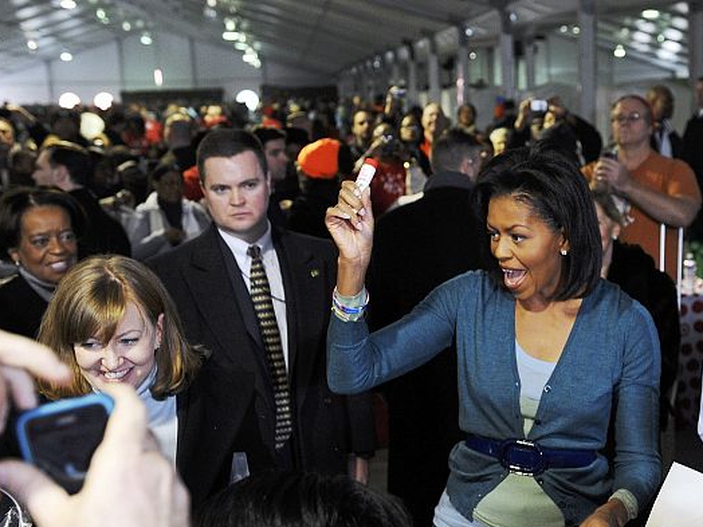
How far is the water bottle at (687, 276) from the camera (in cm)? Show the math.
Edges: (691, 253), (686, 295)
Actual size ≈ 21.3 cm
Size in the image = √((691 - 686)² + (295 - 253)²) = 42 px
Focal length ≈ 1110 px
Depth = focal length · actual size / size in the image = 1110 · 21.3 / 42 = 562.9 cm
